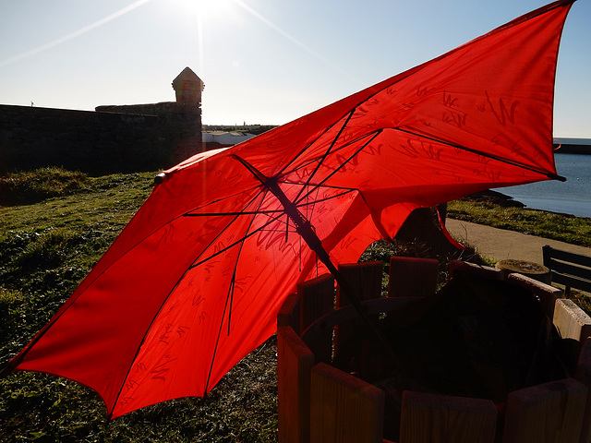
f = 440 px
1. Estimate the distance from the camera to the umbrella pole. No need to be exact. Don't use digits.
Nine hundred thirty-three millimetres.
